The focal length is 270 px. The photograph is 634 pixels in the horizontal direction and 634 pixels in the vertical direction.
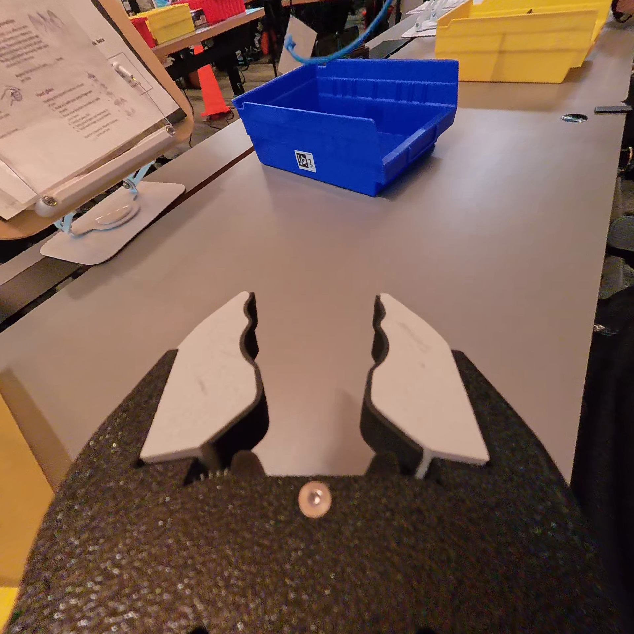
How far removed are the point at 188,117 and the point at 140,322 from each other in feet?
1.13

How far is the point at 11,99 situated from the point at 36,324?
0.26m

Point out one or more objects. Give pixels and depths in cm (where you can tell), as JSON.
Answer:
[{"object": "grey table", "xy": [308, 247], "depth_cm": 35.2}, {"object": "blue cord", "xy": [343, 51]}, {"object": "blue bin", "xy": [346, 126], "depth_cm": 33.2}, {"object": "document stand", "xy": [79, 113], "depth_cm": 33.0}, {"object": "orange cone", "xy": [212, 92], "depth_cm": 283.7}]

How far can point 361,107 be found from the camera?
0.50 meters

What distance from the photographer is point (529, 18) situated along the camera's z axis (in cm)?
49.1

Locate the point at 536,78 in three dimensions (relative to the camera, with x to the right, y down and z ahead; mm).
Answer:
(449, -489, 545)

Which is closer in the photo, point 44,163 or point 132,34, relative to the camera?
point 44,163

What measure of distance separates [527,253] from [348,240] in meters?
0.20

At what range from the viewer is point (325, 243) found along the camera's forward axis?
351 mm

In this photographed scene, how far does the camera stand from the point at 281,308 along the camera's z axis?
0.978 feet

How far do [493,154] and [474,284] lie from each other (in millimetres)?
281

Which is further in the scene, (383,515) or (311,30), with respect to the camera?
(311,30)

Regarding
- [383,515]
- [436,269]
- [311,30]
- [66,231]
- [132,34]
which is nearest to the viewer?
[383,515]

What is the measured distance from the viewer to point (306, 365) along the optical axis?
25.2cm

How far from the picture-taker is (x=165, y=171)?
1.861 ft

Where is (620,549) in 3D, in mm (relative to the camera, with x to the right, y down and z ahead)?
(192, 147, 168)

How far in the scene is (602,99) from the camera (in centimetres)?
46.3

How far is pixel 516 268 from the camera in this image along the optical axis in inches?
11.05
